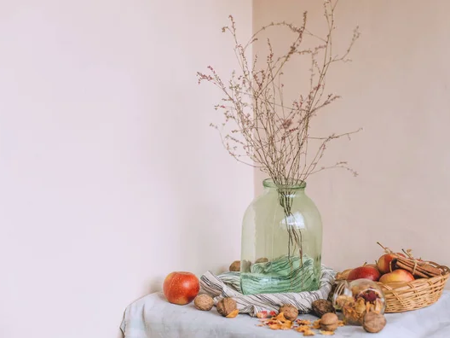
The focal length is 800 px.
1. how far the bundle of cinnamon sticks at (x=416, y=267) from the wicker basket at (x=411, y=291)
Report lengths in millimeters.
Roughly 67 mm in a straight line.
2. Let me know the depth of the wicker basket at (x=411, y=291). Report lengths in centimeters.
It's about 168.8 cm away.
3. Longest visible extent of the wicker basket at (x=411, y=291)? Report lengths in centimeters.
About 22.4 cm.
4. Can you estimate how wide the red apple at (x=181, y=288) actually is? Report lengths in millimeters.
About 79 mm.
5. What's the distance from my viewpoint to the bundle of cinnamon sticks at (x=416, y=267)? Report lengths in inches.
68.3 in, roughly.
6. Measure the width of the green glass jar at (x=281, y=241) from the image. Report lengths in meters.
My estimate is 0.172 m.
